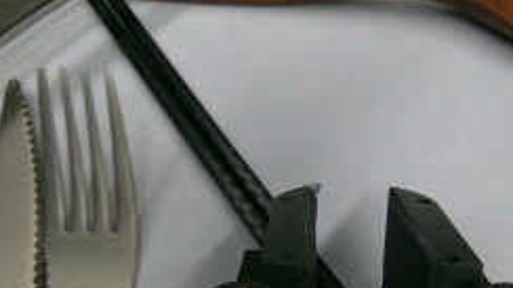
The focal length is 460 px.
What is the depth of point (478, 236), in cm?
12.6
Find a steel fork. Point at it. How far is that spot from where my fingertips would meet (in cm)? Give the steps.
Where the fingertips would meet: pixel (350, 228), depth ≈ 11.4 cm
Steel fork: pixel (89, 228), depth ≈ 12.4 cm
Forward = object depth - fingertip depth = 12.4 - 11.4 = 1.0 cm
Right of the fingertips ≈ -7.0 cm
Down from the fingertips ≈ 0.1 cm
Straight-line distance = √(forward² + right² + down²) = √(1.0² + (-7.0)² + 0.1²) = 7.1 cm
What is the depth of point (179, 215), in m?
0.128
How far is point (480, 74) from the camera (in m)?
0.145
